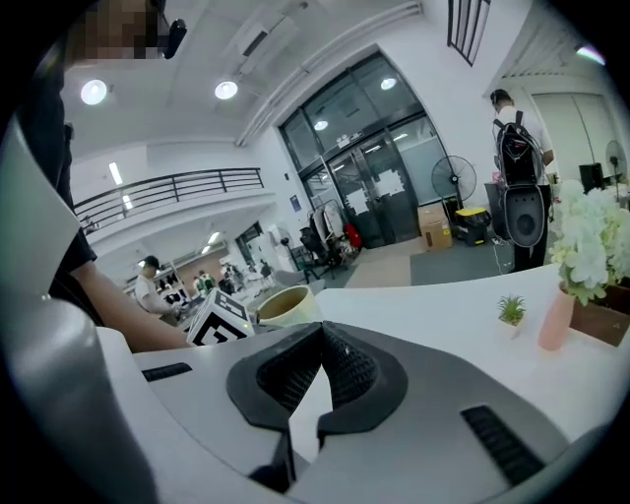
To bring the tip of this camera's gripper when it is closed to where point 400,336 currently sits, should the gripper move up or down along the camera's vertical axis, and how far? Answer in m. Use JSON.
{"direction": "down", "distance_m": 0.176}

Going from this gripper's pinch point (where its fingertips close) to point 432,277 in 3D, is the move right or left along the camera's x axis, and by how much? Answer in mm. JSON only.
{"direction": "right", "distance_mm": 1374}

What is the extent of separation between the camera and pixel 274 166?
403.3 cm

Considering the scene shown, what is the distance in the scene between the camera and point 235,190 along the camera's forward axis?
145.11 inches

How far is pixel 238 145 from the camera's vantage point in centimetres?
391.6

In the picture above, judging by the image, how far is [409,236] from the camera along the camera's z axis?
122.04 inches

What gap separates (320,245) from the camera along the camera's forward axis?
9.348 ft

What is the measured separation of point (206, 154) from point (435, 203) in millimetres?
5882

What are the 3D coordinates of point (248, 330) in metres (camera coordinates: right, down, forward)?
(-0.089, 0.094, 0.154)

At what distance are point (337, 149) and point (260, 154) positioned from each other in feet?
8.68

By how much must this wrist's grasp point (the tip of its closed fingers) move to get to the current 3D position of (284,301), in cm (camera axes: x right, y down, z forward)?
(-12.7, 12.5, 39.1)

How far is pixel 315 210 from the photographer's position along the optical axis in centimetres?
381.9

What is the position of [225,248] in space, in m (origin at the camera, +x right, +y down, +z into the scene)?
(-3.923, -0.104, 5.373)

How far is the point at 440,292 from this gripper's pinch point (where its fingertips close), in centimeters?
50.5

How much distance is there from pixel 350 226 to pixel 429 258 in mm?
1858

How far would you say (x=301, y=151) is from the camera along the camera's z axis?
3795mm

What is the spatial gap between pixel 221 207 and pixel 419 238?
4655 millimetres

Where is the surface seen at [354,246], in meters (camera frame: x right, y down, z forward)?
(0.738, -0.106, 3.421)

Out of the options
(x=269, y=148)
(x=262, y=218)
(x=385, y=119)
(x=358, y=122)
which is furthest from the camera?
(x=262, y=218)

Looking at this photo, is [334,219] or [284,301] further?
[334,219]

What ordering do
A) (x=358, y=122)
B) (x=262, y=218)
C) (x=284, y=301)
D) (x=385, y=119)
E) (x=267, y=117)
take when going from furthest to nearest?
(x=262, y=218), (x=267, y=117), (x=358, y=122), (x=385, y=119), (x=284, y=301)

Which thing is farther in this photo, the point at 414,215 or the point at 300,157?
the point at 300,157

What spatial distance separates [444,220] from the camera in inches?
77.94

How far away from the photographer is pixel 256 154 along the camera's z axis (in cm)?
418.2

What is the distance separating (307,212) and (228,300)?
4000mm

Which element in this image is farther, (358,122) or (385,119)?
(358,122)

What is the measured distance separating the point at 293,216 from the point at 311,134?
2.35 metres
